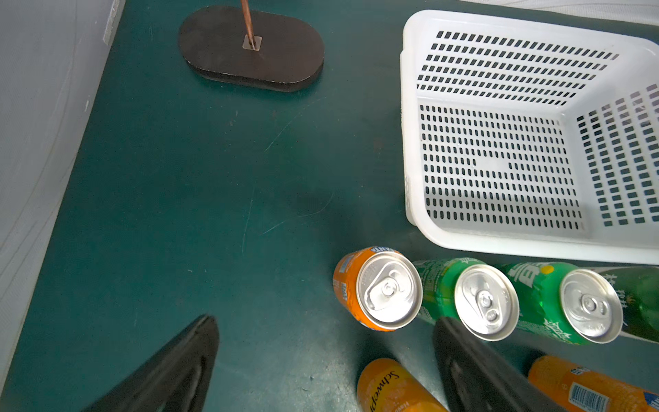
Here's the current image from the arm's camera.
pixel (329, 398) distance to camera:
25.8 cm
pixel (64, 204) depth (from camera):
28.8 cm
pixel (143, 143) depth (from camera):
31.5 cm
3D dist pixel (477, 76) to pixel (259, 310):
41.7 cm
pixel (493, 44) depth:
29.3 cm
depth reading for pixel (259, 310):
27.4 cm
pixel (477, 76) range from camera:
33.0 cm
